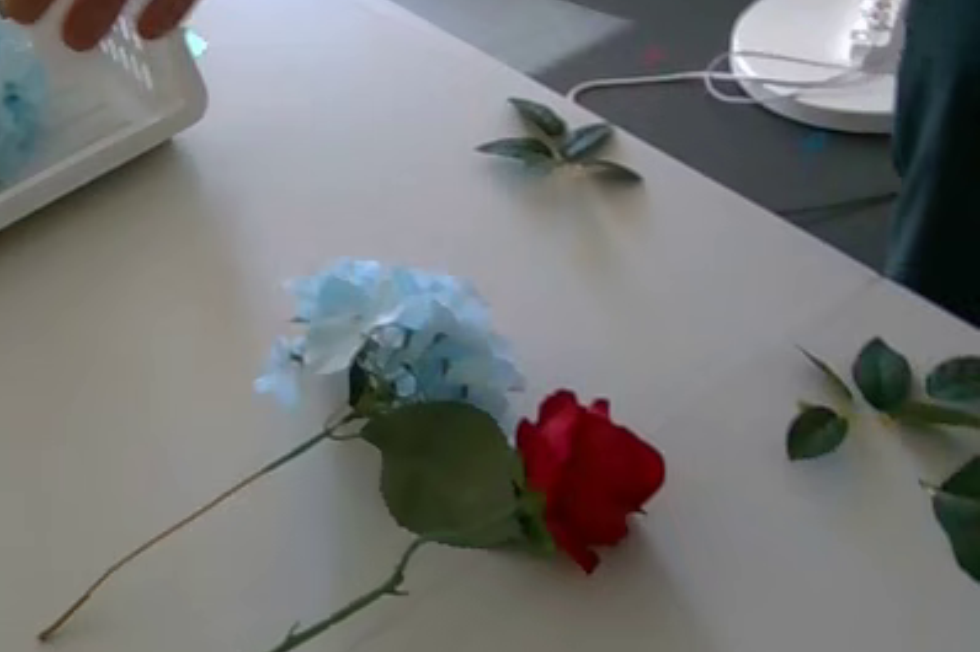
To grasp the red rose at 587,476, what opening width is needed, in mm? 69 mm
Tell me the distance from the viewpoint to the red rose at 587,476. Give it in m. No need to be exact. 0.49 m
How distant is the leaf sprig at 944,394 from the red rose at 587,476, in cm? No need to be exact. 22 cm
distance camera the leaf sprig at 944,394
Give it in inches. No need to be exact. 21 in
